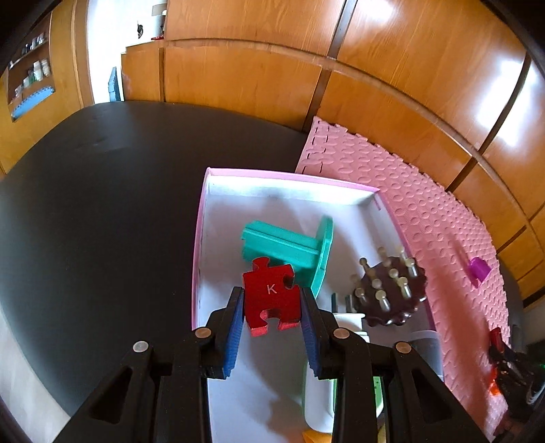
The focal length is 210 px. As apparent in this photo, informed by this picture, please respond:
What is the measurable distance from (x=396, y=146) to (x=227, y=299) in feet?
1.429

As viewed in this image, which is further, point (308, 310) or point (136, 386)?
point (308, 310)

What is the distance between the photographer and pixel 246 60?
12.03 inches

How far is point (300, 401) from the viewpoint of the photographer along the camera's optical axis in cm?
11.1

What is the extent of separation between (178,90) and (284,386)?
23.03 inches

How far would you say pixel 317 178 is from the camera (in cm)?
19.5

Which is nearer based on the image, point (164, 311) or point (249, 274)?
point (249, 274)

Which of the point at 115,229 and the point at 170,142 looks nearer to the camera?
the point at 115,229

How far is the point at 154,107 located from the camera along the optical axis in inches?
14.75

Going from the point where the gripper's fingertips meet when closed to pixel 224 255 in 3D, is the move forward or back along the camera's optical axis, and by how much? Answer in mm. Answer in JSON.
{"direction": "forward", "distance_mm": 29}

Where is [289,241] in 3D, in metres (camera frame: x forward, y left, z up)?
(0.138, -0.012, -0.002)

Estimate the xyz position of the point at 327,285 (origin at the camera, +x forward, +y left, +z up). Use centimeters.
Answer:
(16.5, -4.7, -3.9)

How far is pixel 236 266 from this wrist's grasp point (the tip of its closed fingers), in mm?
39

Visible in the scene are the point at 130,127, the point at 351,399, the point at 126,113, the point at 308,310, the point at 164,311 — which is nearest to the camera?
the point at 351,399

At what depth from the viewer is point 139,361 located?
0.175 ft

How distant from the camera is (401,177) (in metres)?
0.314

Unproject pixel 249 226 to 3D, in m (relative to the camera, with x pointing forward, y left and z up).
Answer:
(0.139, 0.015, 0.008)

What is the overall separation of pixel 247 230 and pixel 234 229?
39 millimetres

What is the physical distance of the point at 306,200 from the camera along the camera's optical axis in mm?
211

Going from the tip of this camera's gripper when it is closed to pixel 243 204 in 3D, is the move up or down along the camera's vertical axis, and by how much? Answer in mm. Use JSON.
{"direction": "up", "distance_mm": 65}

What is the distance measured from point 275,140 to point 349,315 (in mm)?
312

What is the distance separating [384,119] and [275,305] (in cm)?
41.1

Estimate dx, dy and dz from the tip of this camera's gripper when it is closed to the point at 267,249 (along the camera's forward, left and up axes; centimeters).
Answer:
(0.7, 0.2, 2.7)

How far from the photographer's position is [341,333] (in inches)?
2.91

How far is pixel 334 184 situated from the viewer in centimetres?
20.1

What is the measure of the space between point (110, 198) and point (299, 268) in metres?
0.250

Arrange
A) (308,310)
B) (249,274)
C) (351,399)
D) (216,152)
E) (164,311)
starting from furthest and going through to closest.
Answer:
(216,152) > (164,311) > (249,274) > (308,310) > (351,399)
